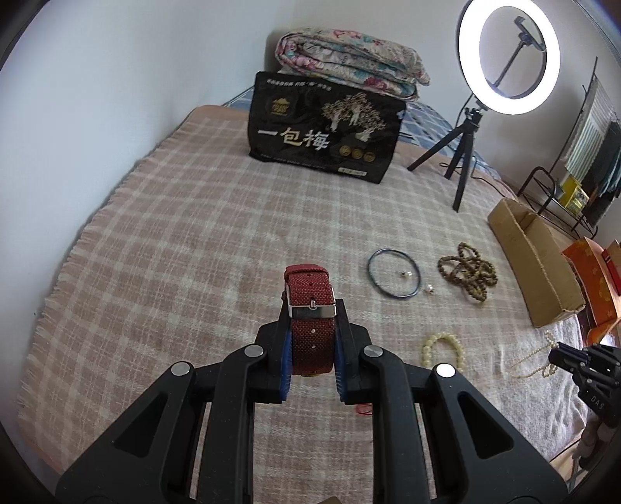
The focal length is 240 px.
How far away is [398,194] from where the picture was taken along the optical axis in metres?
0.386

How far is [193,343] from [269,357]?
5.69 inches

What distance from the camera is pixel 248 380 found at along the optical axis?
66 mm

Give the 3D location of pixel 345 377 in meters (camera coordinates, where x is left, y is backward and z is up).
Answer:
(-0.011, -0.069, -0.043)

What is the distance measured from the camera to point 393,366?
0.068m

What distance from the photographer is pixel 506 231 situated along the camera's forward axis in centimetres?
33.5

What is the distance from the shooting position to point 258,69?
83.1cm

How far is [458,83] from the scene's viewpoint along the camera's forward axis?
1172 millimetres

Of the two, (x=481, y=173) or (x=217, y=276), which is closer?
(x=217, y=276)

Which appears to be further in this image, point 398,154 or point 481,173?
point 481,173

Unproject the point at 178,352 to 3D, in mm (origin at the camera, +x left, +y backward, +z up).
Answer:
(116, -171, -95)

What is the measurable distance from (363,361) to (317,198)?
11.04 inches

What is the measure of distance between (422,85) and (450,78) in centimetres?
59.1

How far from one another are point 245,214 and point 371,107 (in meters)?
0.243

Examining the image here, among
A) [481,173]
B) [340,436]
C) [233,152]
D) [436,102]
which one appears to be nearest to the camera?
[340,436]

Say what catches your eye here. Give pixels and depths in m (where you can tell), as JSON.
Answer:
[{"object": "orange box", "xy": [593, 279]}, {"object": "red fabric watch strap", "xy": [311, 305], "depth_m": 0.101}]

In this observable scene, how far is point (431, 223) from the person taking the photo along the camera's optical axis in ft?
1.148

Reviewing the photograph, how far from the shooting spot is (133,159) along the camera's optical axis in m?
0.317
